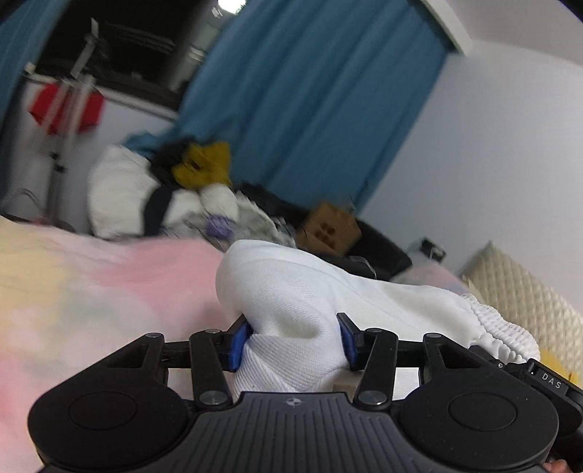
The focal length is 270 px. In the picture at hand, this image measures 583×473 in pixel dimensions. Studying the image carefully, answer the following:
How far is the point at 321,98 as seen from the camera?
1333 mm

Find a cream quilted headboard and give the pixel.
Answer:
(528,291)

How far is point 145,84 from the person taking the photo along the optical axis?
1018mm

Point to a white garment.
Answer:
(310, 291)

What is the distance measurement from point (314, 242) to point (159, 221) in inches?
36.23

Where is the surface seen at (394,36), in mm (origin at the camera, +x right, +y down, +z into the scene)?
(625, -1366, 1212)

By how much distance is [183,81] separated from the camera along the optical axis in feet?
3.78

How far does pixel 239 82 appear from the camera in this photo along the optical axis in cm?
108.4

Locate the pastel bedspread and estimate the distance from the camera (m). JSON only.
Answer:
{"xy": [91, 291], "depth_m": 0.318}

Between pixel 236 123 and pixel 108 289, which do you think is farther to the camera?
pixel 236 123

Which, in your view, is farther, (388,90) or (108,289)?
(388,90)

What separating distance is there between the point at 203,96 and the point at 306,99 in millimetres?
567

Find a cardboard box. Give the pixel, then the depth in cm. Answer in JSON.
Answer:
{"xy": [328, 229], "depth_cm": 152.8}

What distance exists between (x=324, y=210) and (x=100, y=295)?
1.30m

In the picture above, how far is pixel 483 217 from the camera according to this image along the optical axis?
3.924 feet

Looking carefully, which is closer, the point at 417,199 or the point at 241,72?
the point at 241,72

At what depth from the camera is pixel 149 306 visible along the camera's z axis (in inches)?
14.12

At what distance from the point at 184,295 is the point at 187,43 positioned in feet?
4.57

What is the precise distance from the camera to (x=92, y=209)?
0.67 m

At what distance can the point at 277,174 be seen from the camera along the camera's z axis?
1.48 m

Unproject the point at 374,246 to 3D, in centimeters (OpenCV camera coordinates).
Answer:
(45.3, -4.0, 151.0)
